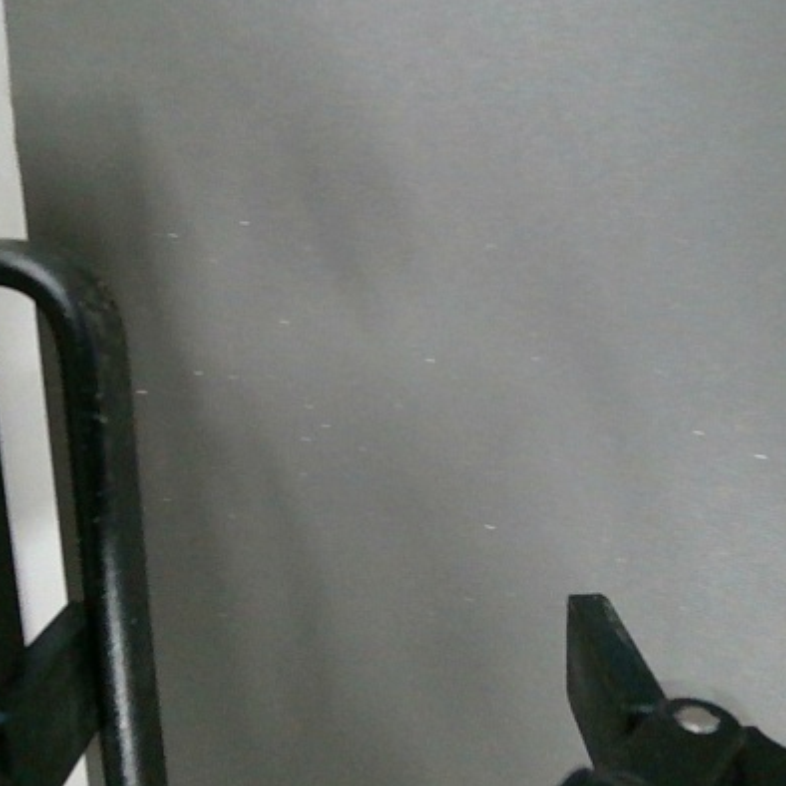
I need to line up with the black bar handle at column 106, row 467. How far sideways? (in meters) About 0.040 meters to the left.
